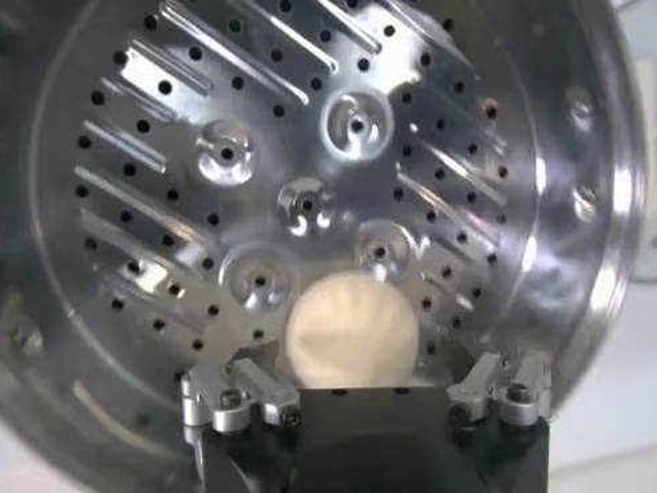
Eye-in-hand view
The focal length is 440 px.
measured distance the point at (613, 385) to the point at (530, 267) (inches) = 13.0
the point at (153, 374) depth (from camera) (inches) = 10.1
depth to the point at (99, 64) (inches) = 8.8
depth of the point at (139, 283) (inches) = 9.9
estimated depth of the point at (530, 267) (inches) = 10.3
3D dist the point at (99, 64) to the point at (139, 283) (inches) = 4.5
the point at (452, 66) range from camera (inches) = 9.6
